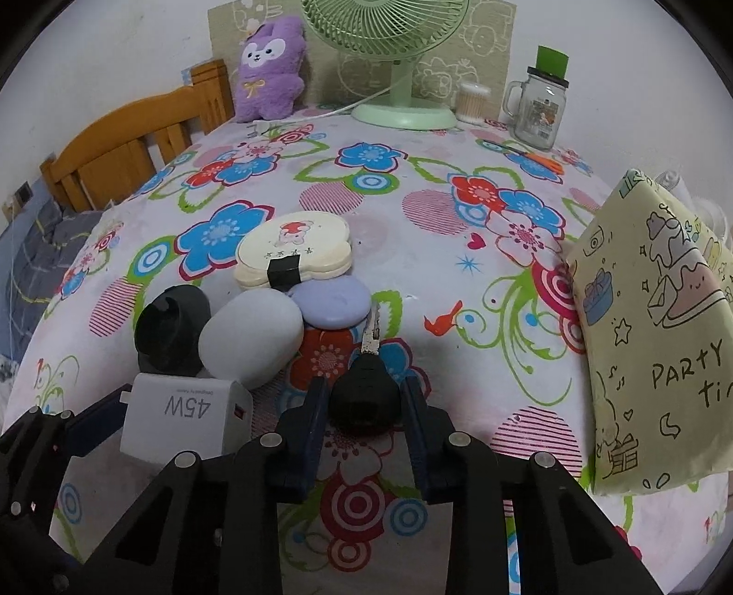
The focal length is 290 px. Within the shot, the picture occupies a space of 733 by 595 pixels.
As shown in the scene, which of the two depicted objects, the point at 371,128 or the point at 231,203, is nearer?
the point at 231,203

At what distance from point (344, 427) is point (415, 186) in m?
0.207

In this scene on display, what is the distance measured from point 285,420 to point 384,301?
0.088 metres

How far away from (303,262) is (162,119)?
0.669 meters

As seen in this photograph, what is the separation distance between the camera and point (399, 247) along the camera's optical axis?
186 millimetres

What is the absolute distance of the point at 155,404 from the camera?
0.091 metres

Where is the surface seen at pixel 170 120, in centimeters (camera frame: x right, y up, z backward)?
(-44.6, 42.0, -44.8)

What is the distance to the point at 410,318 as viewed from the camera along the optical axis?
150mm

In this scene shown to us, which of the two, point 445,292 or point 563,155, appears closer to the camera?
point 445,292

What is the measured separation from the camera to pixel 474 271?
173mm

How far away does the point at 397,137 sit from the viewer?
1.077ft

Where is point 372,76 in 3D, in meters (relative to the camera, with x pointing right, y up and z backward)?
(0.013, 0.425, -0.428)

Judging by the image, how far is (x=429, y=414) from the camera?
89 millimetres

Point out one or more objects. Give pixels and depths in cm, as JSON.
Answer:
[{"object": "black key", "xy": [364, 400], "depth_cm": 10.8}]

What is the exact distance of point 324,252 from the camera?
0.512ft

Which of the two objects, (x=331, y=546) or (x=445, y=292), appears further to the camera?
(x=445, y=292)

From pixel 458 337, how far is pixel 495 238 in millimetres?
97

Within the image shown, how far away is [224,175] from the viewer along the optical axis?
270 mm
